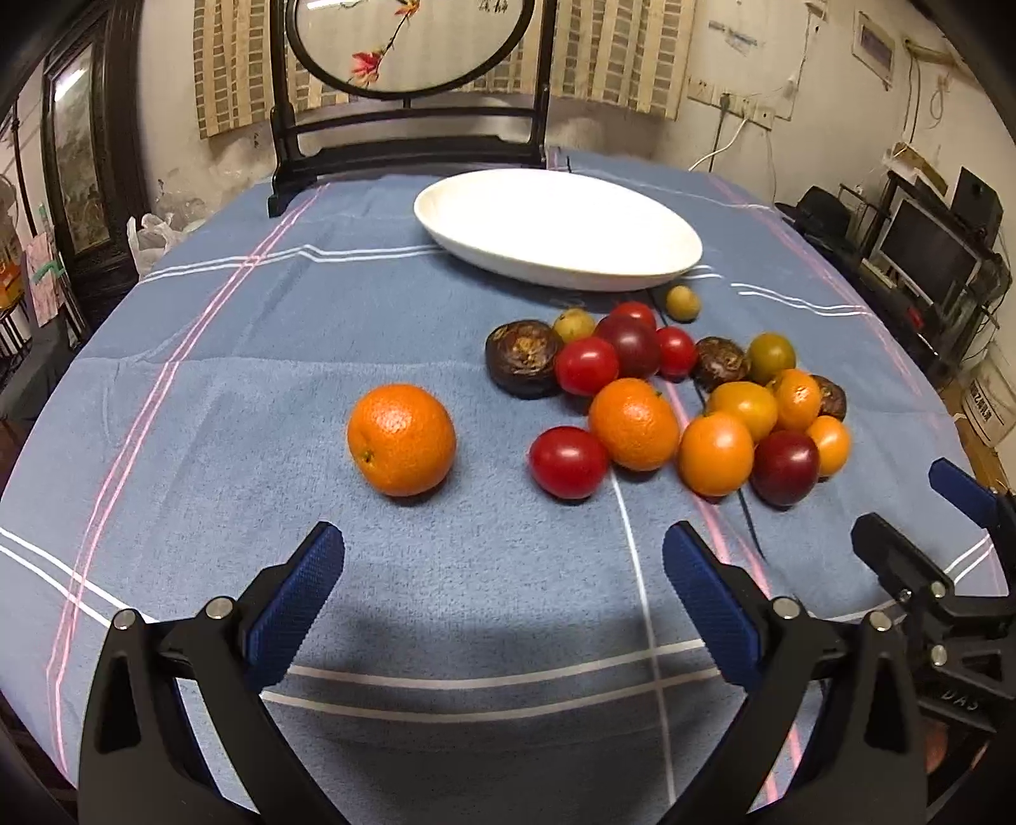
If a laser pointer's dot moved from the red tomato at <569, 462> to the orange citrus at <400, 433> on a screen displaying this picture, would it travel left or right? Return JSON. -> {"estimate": "left"}
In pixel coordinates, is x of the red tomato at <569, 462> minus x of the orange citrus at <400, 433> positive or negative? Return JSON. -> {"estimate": "positive"}
